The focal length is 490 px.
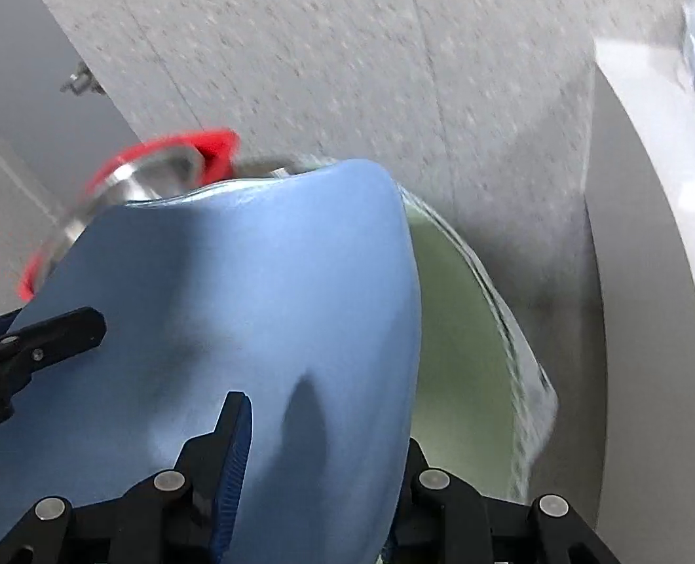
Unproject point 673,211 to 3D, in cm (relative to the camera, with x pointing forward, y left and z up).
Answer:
(41.7, -35.9, 8.5)

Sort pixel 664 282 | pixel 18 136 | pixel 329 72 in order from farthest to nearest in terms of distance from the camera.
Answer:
pixel 18 136
pixel 329 72
pixel 664 282

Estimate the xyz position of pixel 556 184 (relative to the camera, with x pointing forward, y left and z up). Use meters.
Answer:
(0.954, -0.467, 0.221)

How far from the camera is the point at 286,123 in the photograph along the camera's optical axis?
1.003 meters

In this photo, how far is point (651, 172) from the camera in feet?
1.540

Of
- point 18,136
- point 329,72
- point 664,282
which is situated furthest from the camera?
point 18,136

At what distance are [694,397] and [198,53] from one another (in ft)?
3.427

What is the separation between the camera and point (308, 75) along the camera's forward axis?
2.917 ft

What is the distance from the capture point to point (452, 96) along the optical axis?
33.65 inches

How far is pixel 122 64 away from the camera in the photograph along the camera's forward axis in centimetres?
94.1

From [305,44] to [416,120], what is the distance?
0.272 m

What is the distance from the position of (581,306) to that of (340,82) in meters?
0.854

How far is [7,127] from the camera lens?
1.298 metres

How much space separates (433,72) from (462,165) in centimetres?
23.4

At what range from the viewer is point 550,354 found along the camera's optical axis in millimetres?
1134

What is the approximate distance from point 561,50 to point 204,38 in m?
0.708

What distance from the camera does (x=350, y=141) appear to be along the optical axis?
1005 millimetres

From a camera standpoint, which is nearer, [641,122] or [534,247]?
[641,122]

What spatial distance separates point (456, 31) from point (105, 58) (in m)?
0.798

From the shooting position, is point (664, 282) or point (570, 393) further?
point (570, 393)

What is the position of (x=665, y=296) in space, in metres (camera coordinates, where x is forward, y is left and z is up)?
(0.461, -0.379, -0.008)

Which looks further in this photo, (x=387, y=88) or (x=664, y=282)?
(x=387, y=88)

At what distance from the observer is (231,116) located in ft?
3.332
